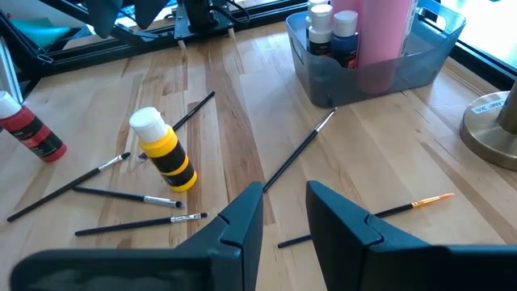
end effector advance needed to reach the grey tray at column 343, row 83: 0.234 m
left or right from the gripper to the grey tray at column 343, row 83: right
